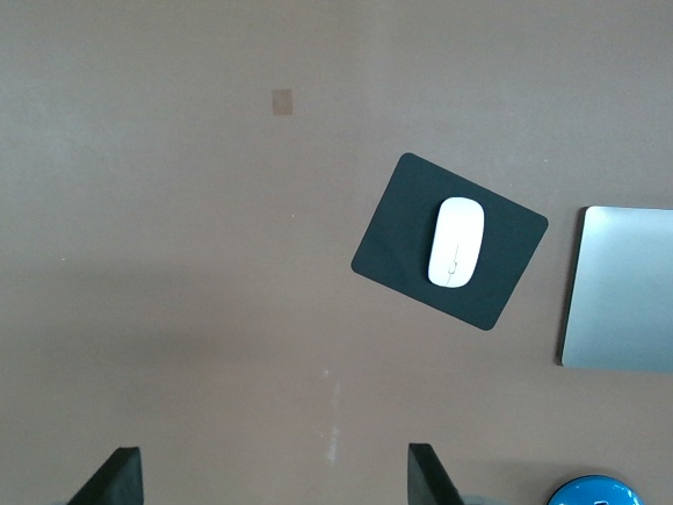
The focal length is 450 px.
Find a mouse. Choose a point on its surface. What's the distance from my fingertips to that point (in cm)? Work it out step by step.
Where the fingertips would meet: pixel (277, 453), depth ≈ 16.4 cm
Mouse: pixel (460, 225), depth ≈ 55.8 cm
Forward = object depth - fingertip depth = 55.8 - 16.4 = 39.4 cm
Right of the fingertips ≈ 20.3 cm
Down from the fingertips ≈ -13.4 cm
Distance = √(forward² + right² + down²) = √(39.4² + 20.3² + (-13.4)²) = 46.3 cm
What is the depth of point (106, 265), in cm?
59.3
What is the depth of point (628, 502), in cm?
61.9
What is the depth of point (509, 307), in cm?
59.2
